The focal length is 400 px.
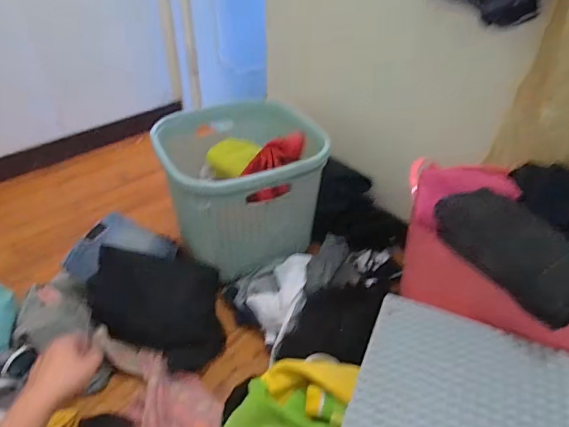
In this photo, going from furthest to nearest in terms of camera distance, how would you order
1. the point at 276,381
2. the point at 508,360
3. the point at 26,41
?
the point at 26,41
the point at 276,381
the point at 508,360

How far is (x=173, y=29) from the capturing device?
1652mm

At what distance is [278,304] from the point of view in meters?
0.93

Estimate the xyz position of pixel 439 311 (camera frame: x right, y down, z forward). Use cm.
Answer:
(23.9, 15.3, 64.8)

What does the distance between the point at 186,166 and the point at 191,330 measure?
453mm

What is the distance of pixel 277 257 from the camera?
1053 mm

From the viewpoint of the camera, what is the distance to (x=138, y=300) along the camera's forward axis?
2.925 feet

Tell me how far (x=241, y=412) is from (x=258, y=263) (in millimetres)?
417

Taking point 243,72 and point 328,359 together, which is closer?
point 328,359

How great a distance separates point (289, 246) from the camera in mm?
1078

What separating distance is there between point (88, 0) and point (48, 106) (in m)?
0.45

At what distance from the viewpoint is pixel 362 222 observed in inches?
47.83

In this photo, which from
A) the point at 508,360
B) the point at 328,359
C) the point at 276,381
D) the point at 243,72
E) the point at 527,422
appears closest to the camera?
the point at 527,422

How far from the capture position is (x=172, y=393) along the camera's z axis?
0.79 meters

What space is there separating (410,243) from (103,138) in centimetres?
143.3

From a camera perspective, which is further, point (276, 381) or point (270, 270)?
point (270, 270)

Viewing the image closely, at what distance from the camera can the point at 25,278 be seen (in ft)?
3.49

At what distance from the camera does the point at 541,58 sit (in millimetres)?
775

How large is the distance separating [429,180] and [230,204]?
0.42 m

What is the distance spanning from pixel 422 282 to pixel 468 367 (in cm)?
23.3

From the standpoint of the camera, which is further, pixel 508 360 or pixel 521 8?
pixel 521 8

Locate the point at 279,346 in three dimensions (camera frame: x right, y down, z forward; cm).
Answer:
(-1.3, 28.8, 87.3)

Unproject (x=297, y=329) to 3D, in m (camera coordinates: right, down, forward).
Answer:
(0.026, 0.254, 0.879)
